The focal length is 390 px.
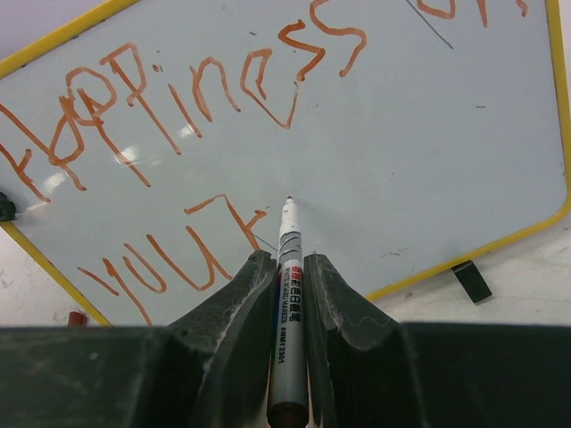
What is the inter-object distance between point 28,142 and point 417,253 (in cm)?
21.7

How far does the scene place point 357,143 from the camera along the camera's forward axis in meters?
0.20

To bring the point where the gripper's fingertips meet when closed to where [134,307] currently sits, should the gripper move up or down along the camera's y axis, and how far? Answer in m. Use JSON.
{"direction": "down", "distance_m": 0.040}

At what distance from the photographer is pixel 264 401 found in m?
0.09

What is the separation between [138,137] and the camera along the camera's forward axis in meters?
0.19

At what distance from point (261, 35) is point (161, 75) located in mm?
49

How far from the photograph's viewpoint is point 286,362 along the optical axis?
0.09 meters

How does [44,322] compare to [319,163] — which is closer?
[319,163]

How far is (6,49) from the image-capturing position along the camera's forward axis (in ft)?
2.45

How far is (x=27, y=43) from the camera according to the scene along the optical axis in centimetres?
71.8

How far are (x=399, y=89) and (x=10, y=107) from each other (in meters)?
0.18

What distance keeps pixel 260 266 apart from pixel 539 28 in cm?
17.3

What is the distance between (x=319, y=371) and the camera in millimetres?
74

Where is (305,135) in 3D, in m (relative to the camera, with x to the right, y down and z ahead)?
(0.010, -0.040, 0.196)

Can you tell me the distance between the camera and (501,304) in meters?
0.24

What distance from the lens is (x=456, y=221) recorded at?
0.22 m

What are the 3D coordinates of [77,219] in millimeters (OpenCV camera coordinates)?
(-112, 3, 212)

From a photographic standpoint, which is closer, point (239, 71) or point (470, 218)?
point (239, 71)

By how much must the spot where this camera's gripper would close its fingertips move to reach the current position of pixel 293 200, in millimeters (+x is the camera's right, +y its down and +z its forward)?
(3, -26, 63)

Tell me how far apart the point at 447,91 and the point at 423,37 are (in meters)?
0.03

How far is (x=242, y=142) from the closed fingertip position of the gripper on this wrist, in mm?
75

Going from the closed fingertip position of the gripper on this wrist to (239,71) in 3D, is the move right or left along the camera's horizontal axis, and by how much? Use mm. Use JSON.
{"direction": "left", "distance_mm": 23}

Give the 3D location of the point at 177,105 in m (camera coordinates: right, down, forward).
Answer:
(-0.051, -0.052, 0.185)

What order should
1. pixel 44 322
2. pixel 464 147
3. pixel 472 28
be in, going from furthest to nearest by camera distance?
pixel 44 322
pixel 464 147
pixel 472 28

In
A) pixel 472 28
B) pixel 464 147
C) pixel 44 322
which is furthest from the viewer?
pixel 44 322

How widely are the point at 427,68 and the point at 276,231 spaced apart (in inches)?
4.56
